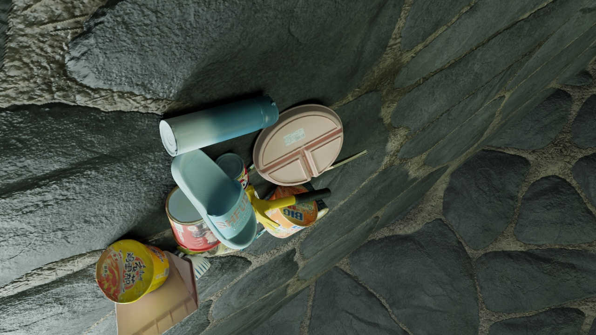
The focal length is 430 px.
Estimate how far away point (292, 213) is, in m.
1.206
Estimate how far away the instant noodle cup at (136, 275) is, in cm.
98.5
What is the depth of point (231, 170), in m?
0.913
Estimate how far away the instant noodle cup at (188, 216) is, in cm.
93.1
